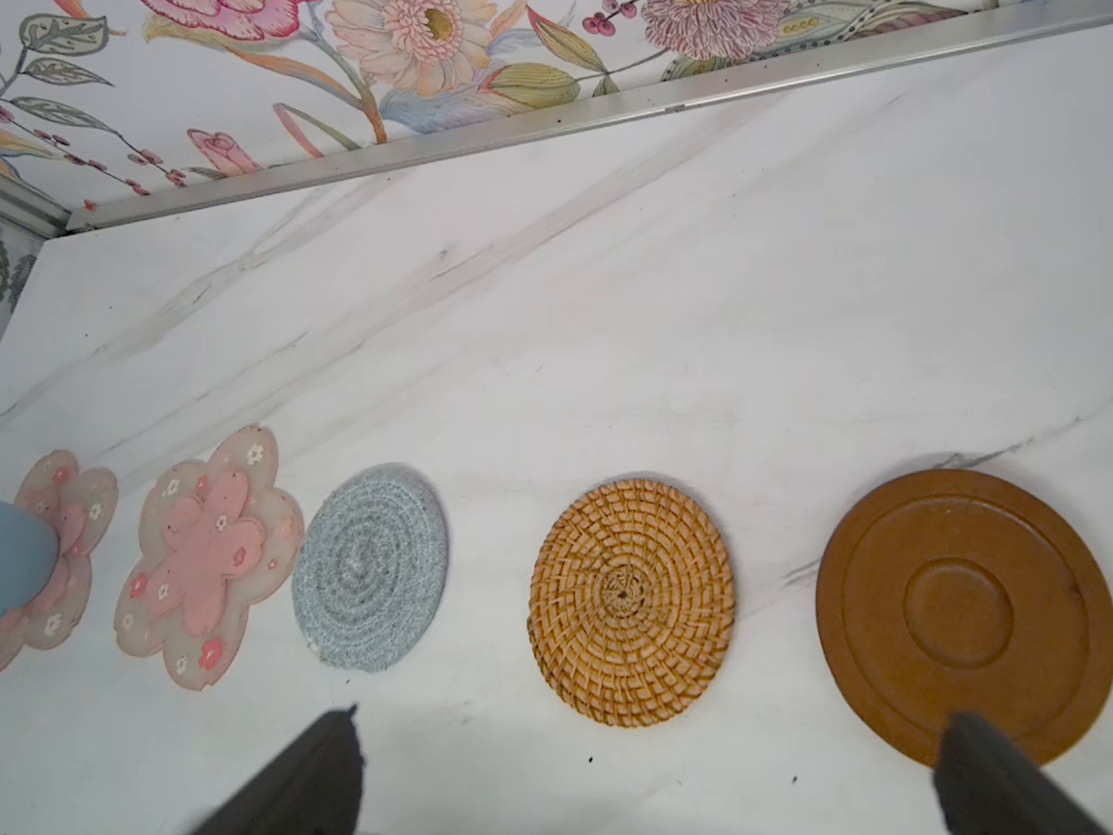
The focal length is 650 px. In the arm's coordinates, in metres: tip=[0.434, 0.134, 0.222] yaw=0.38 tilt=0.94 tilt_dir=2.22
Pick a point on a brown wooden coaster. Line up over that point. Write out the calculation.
Brown wooden coaster: at (962, 588)
Where the gripper would land: (820, 728)
Gap right in the picture ~ 0.062 m
Gap up in the picture ~ 0.048 m
Picture right, in the arm's axes = (cos(yaw), sin(yaw)) = (cos(0.38), sin(0.38)) = (0.929, 0.371)
Picture up, in the arm's axes = (-sin(yaw), cos(yaw)) = (-0.371, 0.929)
Move = gap right * picture right + gap up * picture up = 0.062 * (0.929, 0.371) + 0.048 * (-0.371, 0.929) = (0.040, 0.068) m
Target = tip + move = (0.434, 0.134) + (0.040, 0.068) = (0.474, 0.202) m
Length of the move = sqrt(0.040**2 + 0.068**2) = 0.079 m
Already lined up (within 0.02 m)? 0.079 >= 0.02, so no
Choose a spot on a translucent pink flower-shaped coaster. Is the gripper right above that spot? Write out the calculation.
Translucent pink flower-shaped coaster: at (221, 527)
Where the gripper would land: (820, 728)
Gap right in the picture ~ -0.376 m
Gap up in the picture ~ 0.105 m
Picture right, in the arm's axes = (cos(yaw), sin(yaw)) = (cos(0.38), sin(0.38)) = (0.929, 0.371)
Picture up, in the arm's axes = (-sin(yaw), cos(yaw)) = (-0.371, 0.929)
Move = gap right * picture right + gap up * picture up = -0.376 * (0.929, 0.371) + 0.105 * (-0.371, 0.929) = (-0.388, -0.042) m
Target = tip + move = (0.434, 0.134) + (-0.388, -0.042) = (0.046, 0.092) m
Length of the move = sqrt((-0.388)**2 + (-0.042)**2) = 0.390 m
Lined up (within 0.02 m)? 0.390 >= 0.02, so no
